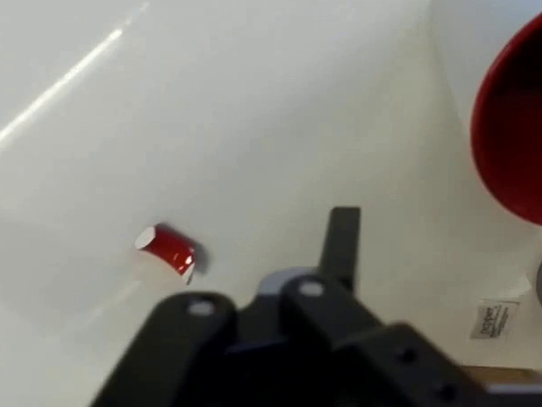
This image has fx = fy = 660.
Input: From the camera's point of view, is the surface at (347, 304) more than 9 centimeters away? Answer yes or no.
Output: Yes
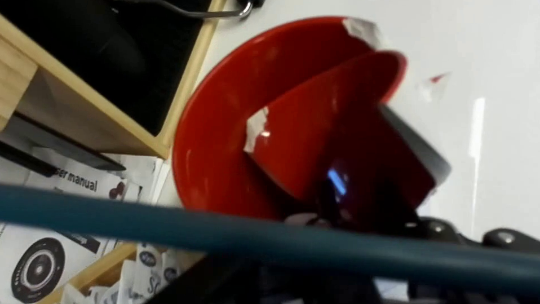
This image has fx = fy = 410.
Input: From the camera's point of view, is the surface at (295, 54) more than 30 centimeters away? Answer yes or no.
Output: No
